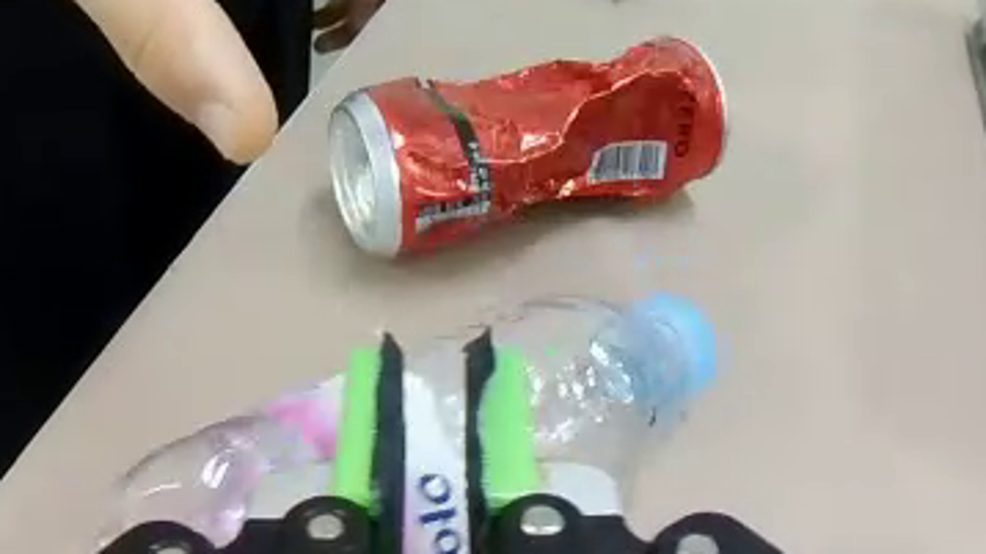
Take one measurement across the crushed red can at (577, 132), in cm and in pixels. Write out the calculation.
True span ≈ 12.8 cm
Edge pixels: (334, 181), (723, 103)
Apparent span = √((723 - 334)² + (181 - 103)²) = 397 px
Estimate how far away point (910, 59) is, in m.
0.428
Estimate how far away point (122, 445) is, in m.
0.250
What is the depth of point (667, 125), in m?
0.311
